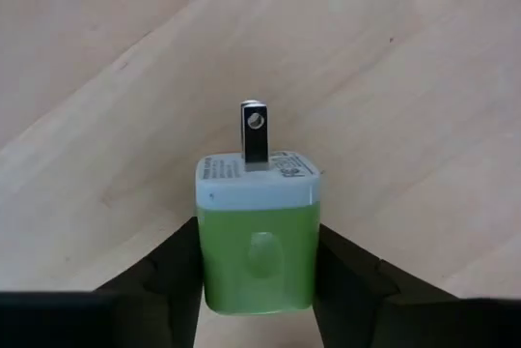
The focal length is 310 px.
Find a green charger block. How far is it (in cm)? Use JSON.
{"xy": [257, 206], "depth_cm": 7.7}
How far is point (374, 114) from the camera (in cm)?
10.4
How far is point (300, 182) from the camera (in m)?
0.076
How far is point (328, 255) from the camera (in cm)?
7.9
